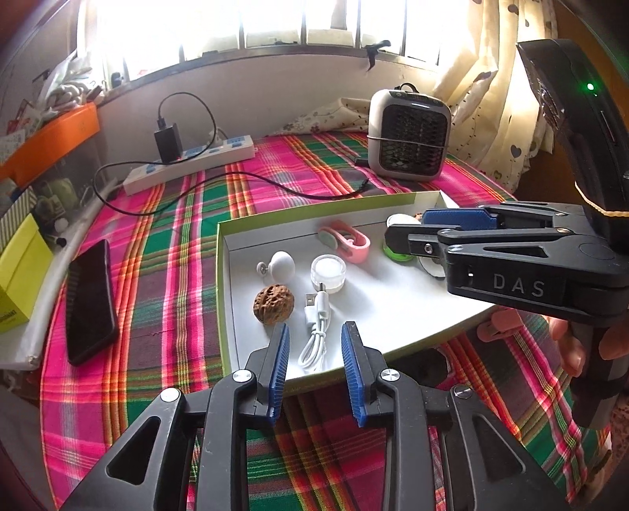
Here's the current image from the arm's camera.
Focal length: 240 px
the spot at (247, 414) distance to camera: 6.3 cm
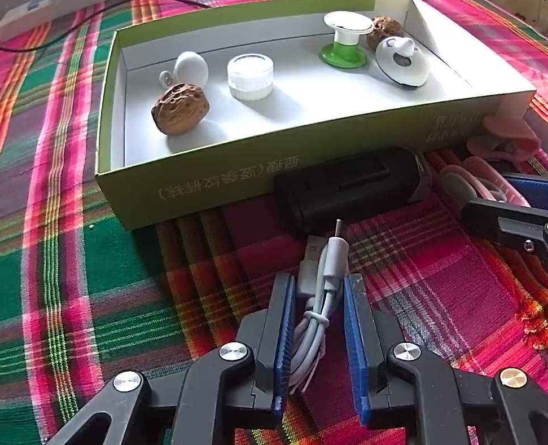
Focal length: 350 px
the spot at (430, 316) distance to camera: 12.2 cm
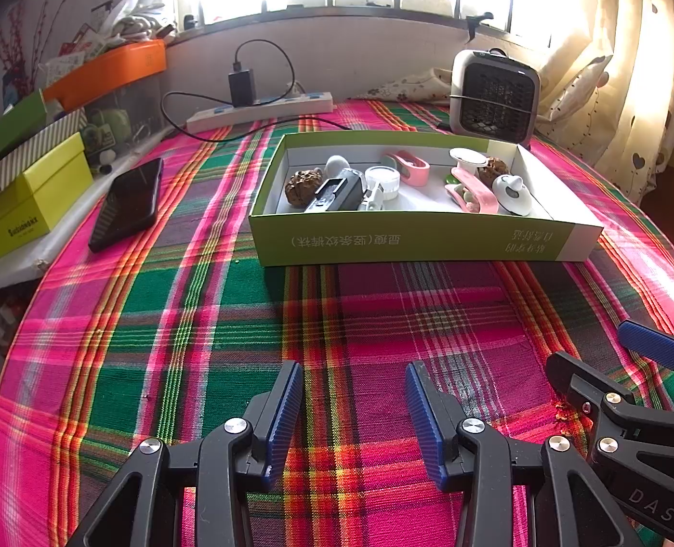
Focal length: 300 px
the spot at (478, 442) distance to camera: 6.4 cm
